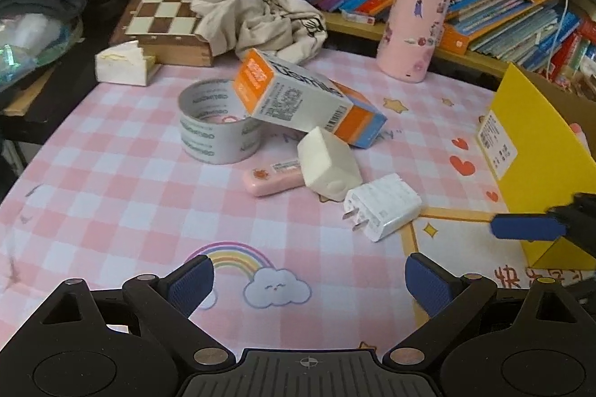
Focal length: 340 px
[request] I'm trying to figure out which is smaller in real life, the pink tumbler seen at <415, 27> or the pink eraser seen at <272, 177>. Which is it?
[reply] The pink eraser
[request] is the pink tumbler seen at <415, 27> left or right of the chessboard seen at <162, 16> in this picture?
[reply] Right
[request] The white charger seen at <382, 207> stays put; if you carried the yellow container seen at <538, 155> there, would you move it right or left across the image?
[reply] Left
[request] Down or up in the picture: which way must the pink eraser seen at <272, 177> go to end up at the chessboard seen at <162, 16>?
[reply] Up
